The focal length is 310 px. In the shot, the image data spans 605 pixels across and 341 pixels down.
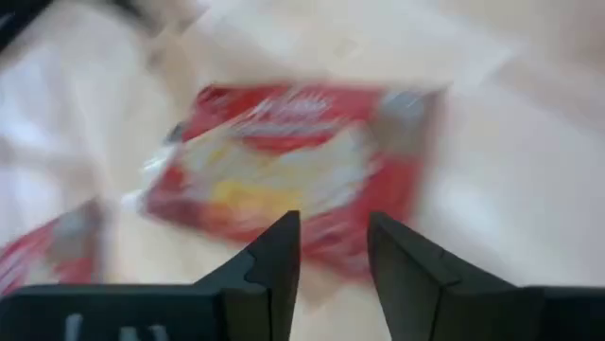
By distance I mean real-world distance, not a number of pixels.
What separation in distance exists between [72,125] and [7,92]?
0.18 metres

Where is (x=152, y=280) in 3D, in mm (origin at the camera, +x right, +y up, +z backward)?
(-100, -70, -198)

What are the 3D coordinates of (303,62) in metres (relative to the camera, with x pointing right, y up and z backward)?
(-0.002, 0.076, -0.211)

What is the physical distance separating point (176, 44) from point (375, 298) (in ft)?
0.88

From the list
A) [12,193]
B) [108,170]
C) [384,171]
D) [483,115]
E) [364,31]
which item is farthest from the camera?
[12,193]

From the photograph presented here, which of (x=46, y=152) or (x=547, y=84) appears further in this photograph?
(x=46, y=152)

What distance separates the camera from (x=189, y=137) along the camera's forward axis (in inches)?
7.20

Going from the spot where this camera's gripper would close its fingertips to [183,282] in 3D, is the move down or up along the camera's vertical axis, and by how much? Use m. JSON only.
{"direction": "down", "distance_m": 0.049}

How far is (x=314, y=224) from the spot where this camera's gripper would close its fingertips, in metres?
0.02

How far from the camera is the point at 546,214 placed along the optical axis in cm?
13.1

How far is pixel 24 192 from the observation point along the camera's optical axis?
0.29 m

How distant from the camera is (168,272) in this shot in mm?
196

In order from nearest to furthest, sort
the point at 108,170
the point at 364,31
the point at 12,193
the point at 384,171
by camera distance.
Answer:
the point at 384,171, the point at 364,31, the point at 108,170, the point at 12,193

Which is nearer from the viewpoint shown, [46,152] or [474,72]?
[474,72]

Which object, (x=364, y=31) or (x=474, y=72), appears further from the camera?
(x=364, y=31)

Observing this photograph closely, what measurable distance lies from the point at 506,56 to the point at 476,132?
4.5cm

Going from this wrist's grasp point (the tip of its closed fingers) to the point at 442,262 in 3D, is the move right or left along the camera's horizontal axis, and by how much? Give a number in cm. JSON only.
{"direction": "right", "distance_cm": 2.0}

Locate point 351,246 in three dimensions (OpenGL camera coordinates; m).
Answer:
(0.018, -0.029, -0.123)

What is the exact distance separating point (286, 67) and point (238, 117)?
0.07m

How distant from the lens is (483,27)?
0.17 m

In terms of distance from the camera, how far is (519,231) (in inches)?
5.21

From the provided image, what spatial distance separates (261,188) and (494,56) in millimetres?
141

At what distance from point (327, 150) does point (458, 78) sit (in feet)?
0.28

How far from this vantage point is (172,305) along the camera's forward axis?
34mm

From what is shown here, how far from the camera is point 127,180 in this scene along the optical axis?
24.2 centimetres

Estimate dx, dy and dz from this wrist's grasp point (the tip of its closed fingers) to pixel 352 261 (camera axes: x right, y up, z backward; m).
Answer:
(0.007, -0.016, -0.012)

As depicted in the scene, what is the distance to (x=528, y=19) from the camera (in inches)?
6.34
